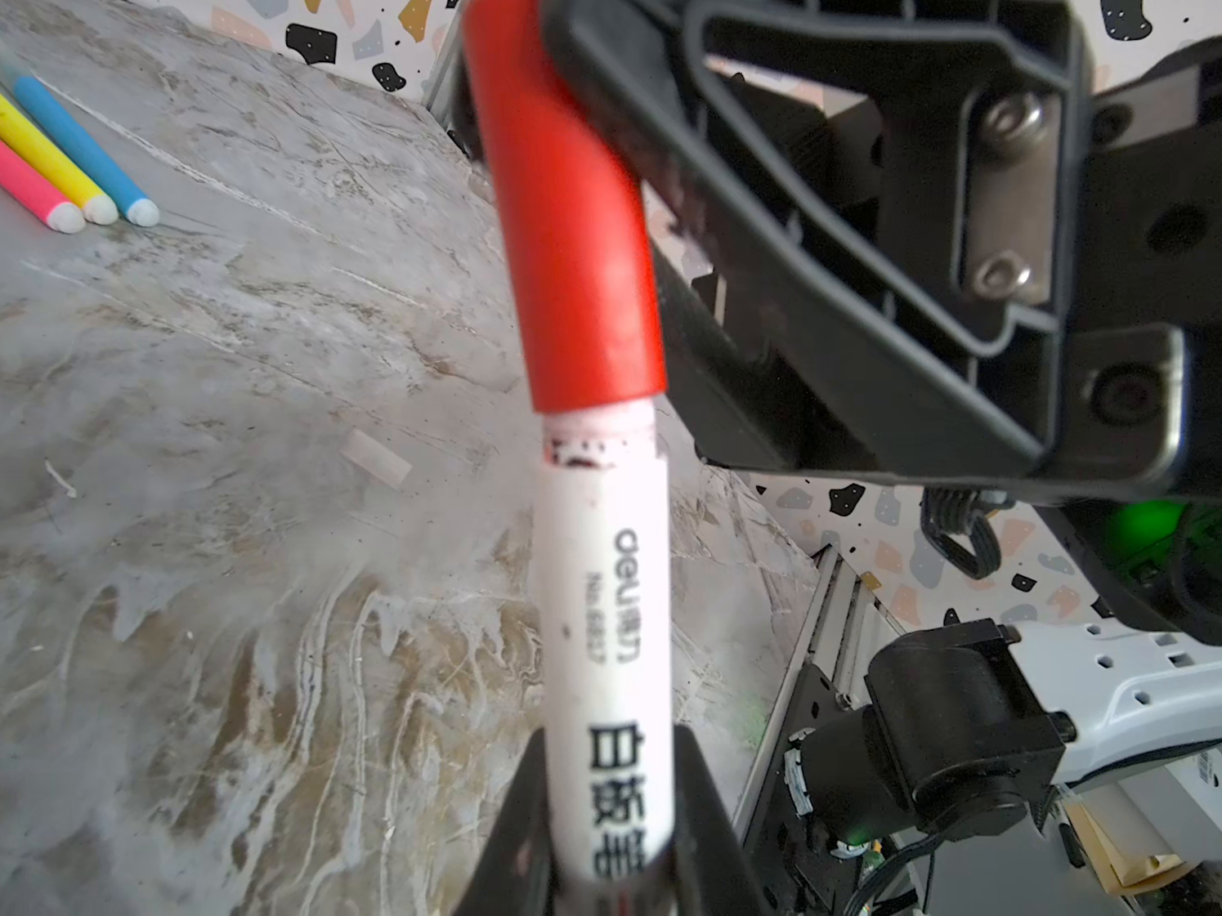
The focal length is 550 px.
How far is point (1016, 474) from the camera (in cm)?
7.8
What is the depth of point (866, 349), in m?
0.067
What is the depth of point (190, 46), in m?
0.452
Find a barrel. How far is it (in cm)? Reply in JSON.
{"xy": [604, 615], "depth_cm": 6.1}
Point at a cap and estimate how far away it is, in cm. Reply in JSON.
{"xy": [567, 215], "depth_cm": 5.4}
